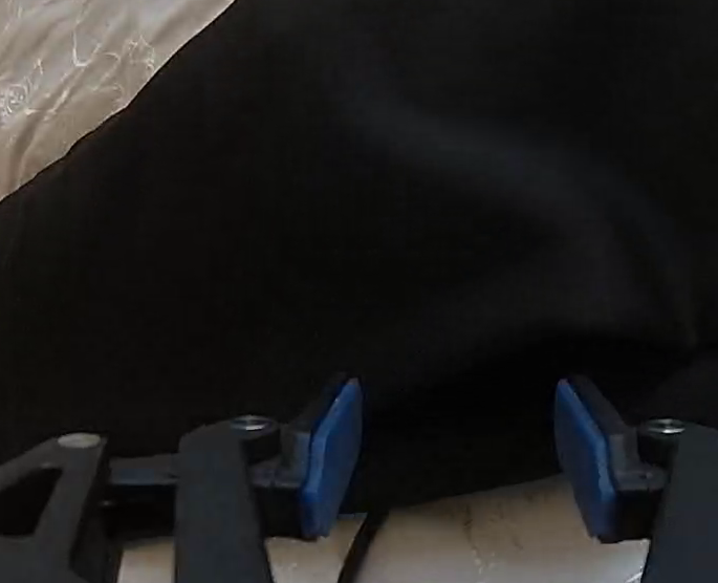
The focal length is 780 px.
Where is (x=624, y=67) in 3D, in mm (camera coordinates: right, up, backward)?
(71, 60, -196)

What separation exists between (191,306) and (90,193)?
76 mm

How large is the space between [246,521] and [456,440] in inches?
5.14

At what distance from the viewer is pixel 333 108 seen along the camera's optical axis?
234mm

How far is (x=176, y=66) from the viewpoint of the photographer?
281 mm

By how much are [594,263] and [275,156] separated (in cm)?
10.7

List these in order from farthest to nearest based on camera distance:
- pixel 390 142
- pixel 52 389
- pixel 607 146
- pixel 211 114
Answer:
pixel 52 389
pixel 211 114
pixel 390 142
pixel 607 146

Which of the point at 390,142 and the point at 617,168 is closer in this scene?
the point at 617,168

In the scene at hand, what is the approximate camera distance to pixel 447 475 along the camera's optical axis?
20.0 centimetres

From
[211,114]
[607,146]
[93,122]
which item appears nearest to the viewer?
[607,146]

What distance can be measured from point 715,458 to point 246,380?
0.180 metres

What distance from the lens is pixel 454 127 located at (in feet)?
0.707

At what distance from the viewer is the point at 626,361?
0.594ft

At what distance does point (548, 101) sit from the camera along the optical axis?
0.206 m

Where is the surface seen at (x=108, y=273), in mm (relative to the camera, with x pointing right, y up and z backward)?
(-96, 5, -291)

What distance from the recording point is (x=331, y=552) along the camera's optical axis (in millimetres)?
219

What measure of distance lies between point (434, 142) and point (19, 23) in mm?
325

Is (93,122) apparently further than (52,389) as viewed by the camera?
Yes

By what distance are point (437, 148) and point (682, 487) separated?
15.0 centimetres

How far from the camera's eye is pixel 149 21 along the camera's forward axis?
0.336m

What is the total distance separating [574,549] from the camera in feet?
0.579

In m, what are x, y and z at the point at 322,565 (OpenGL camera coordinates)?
(-0.012, -0.079, -0.218)

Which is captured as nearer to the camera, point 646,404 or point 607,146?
point 646,404
